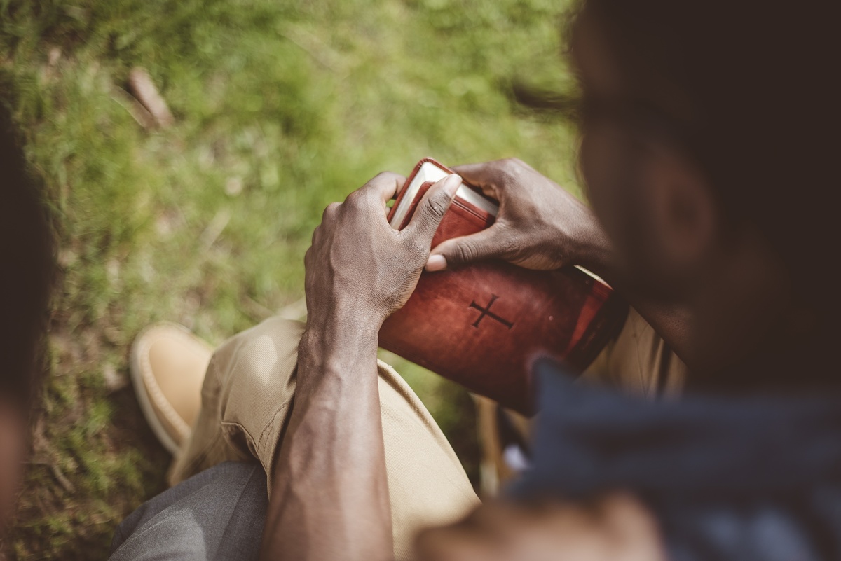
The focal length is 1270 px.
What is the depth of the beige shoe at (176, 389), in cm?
113.4
